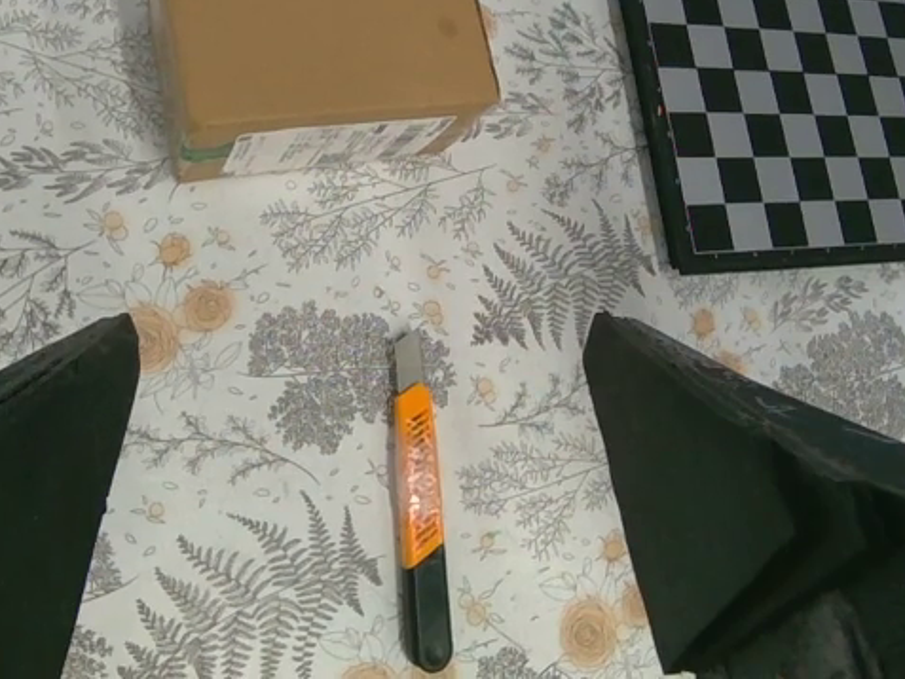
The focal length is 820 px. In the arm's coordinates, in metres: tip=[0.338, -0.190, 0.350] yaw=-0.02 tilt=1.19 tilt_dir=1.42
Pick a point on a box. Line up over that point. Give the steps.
Box: at (315, 14)
Where the gripper would land: (171, 430)
Offset right in the picture ≈ 0.050 m
Offset up in the picture ≈ 0.213 m
Picture right, in the arm's axes = (cos(yaw), sin(yaw)) = (cos(-0.02), sin(-0.02)) = (1.000, -0.020)
Picture up, in the arm's axes = (-sin(yaw), cos(yaw)) = (0.020, 1.000)
Move = offset right × picture right + offset up × picture up = 0.050 × (1.000, -0.020) + 0.213 × (0.020, 1.000) = (0.054, 0.212) m
New position = tip + move = (0.338, -0.190) + (0.054, 0.212) = (0.392, 0.022) m
Length of the move = √(0.054² + 0.212²) = 0.219 m
Lined up before moving (within 0.02 m)? 0.219 ≥ 0.02, so no
